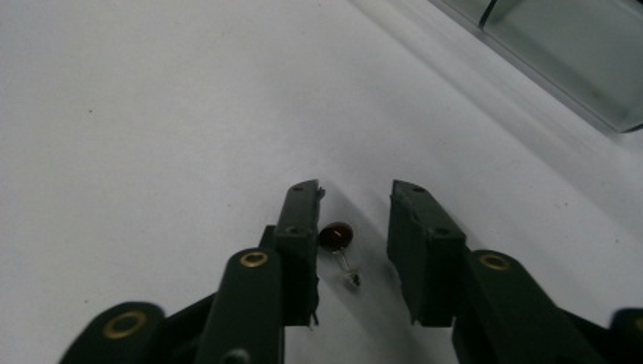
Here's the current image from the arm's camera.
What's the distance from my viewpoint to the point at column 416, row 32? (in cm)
The camera is 13.1 cm from the point at column 416, row 32.

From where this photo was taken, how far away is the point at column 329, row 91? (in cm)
It's roughly 12.6 cm from the lens.

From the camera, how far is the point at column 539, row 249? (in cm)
The point at column 539, row 249 sits about 10.6 cm away.

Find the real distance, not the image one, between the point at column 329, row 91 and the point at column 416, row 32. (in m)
0.043 m or so.

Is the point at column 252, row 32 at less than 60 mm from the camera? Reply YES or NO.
NO

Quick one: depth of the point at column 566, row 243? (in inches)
That's 4.2 in.

